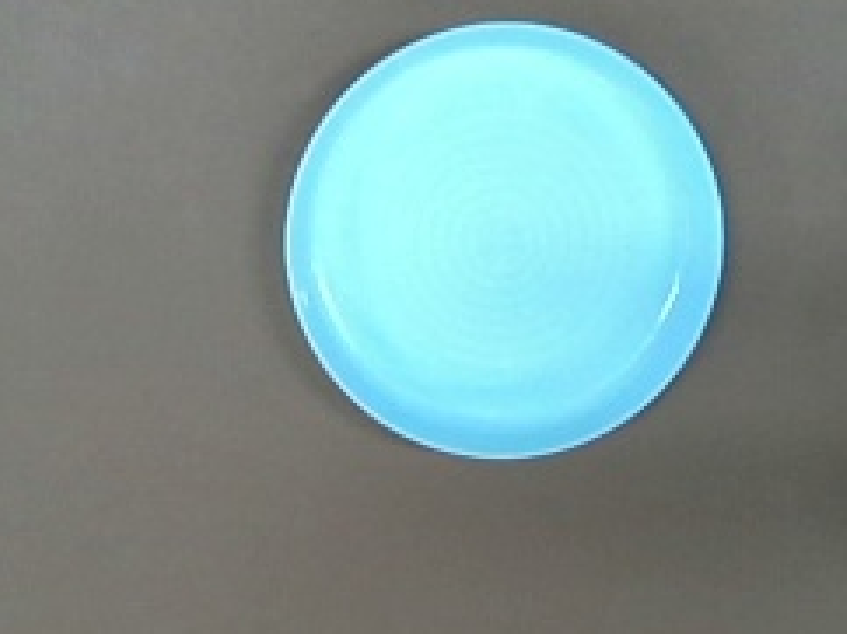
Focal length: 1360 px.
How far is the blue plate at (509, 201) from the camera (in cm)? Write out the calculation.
True span: about 18.7 cm
Edges: (350, 395), (659, 86)
Span in the image = sqrt((659 - 350)^2 + (395 - 86)^2) = 437 px
Depth = focal length * true span / span in the image = 1360 * 18.7 / 437 = 58.2 cm
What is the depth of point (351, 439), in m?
0.605
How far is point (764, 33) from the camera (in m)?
0.588
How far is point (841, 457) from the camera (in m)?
0.609
